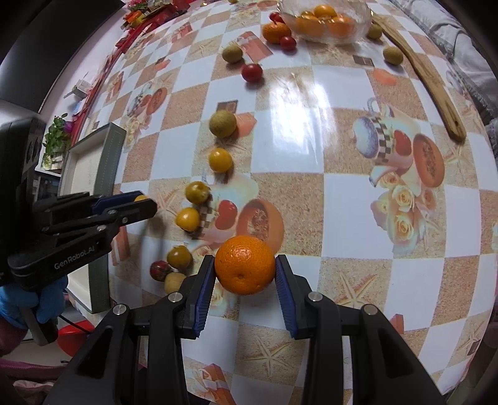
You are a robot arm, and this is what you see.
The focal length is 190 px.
Q1. For which would a laser rangefinder at the camera measure a shorter light flight time: the mandarin at column 244, row 260 or the red tomato at column 251, row 72? Return JSON.
A1. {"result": "the mandarin"}

Q2. If a torch held at the camera lights two identical objects, which ends up lit more strongly, the mandarin at column 244, row 260 or the yellow fruit at column 187, row 220? Return JSON.
A2. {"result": "the mandarin"}

Q3. If objects were handed over in order from the top of the image to the bottom, which of the red tomato at column 251, row 72 or the yellow fruit at column 187, row 220 would be handed over last? Return JSON.
A3. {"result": "the yellow fruit"}

